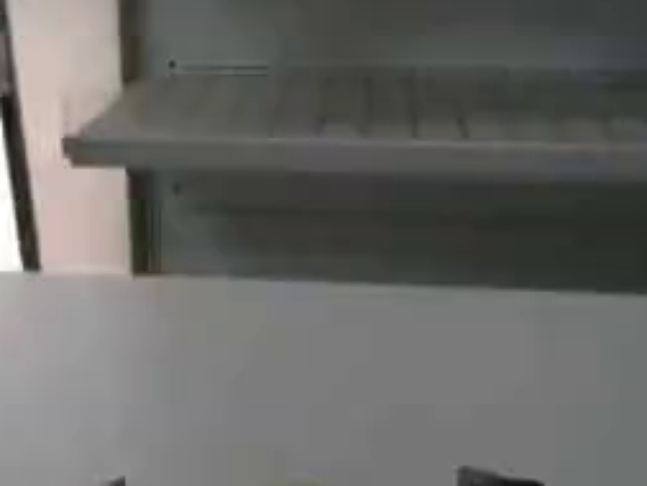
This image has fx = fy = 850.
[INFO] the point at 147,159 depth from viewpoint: 1007 millimetres.
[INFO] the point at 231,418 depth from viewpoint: 341 millimetres.
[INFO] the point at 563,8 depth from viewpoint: 1276 millimetres.
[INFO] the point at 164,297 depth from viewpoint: 449 millimetres.
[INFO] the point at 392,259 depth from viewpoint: 1411 millimetres.
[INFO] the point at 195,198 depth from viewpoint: 1396 millimetres.
